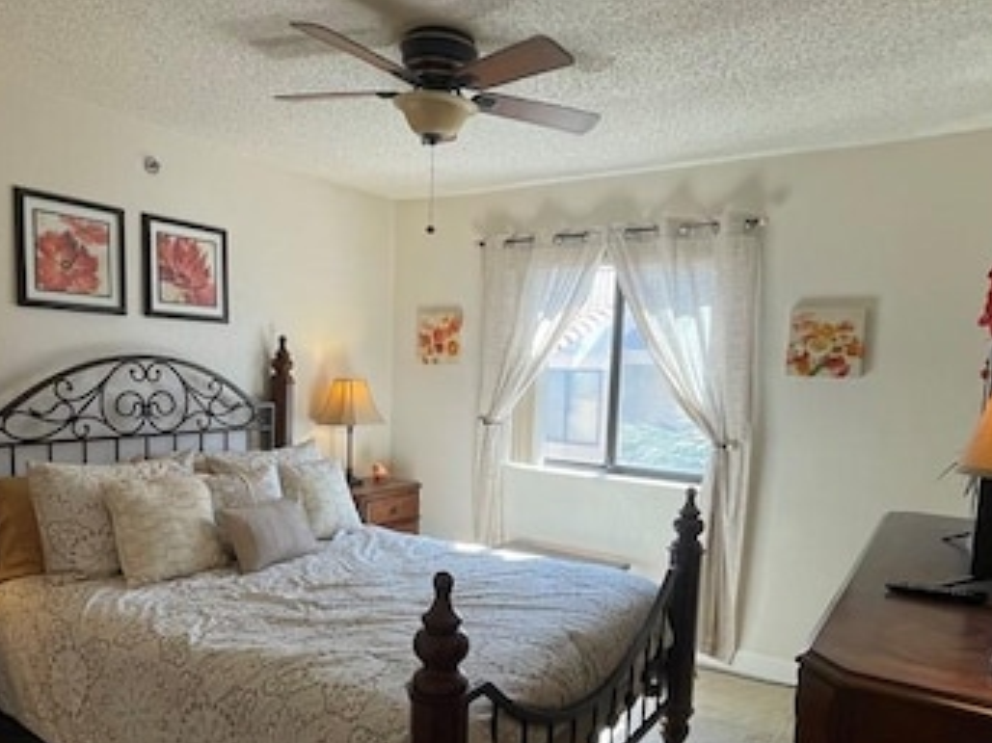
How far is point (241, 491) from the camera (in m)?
3.152
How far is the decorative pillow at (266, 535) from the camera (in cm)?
292.8
